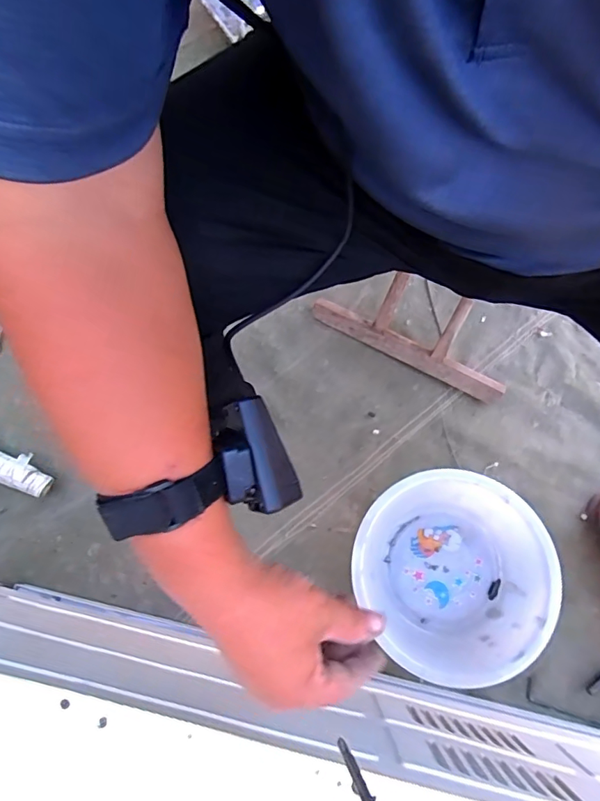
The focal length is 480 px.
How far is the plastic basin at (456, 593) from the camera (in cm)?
62.2
